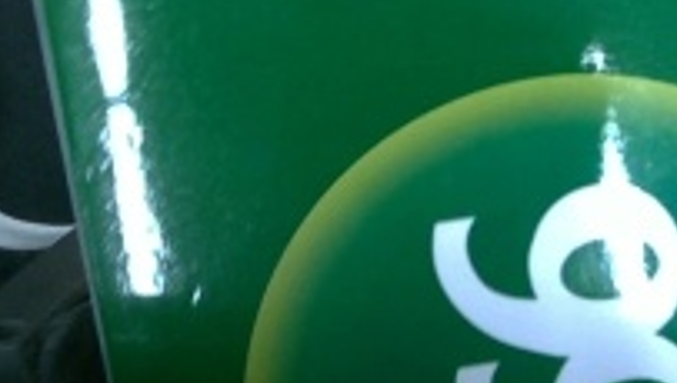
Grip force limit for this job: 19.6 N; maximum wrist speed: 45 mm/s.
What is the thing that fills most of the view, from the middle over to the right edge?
A shiny surface with printed white shapes
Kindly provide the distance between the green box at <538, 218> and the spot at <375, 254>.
0.014 m
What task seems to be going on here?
Unclear, perhaps inspecting or handling an item up close
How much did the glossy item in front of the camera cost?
I can't tell its price from the photo.
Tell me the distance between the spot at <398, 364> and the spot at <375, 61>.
0.025 m
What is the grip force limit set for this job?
The grip force limit is 19.6 N.
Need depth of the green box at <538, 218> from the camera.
0.059 m
